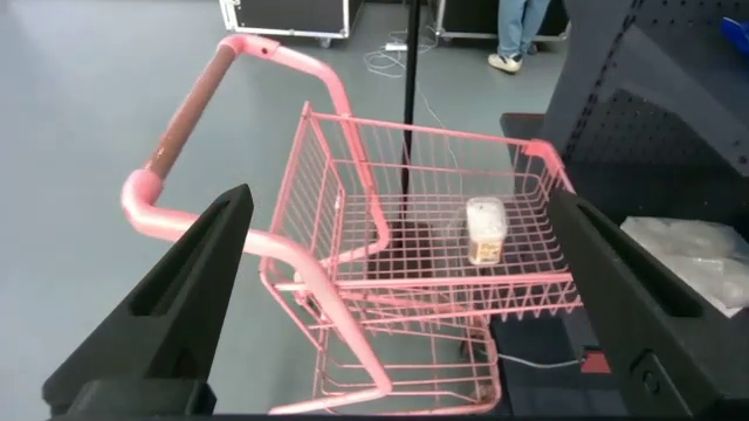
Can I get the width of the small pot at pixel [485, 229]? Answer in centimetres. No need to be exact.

My estimate is 6 centimetres.

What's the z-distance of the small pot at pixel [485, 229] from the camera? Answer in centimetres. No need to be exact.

It's roughly 63 centimetres from the lens.

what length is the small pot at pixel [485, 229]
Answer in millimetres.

119 millimetres, roughly.

